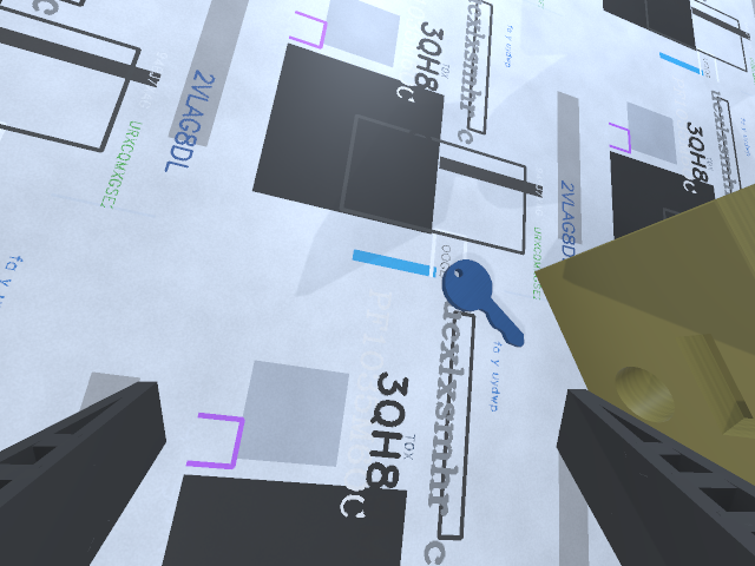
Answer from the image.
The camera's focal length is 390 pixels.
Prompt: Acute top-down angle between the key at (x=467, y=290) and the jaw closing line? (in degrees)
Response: approximately 36 degrees

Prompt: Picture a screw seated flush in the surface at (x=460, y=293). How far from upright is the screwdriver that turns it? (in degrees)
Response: approximately 0 degrees

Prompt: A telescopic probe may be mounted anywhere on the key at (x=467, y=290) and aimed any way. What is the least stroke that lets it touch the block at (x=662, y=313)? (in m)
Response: approximately 0.021 m

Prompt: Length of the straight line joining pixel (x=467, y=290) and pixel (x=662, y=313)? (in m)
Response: approximately 0.068 m

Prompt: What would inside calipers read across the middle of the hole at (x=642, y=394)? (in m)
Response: approximately 0.023 m

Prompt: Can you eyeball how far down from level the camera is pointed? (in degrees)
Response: approximately 69 degrees

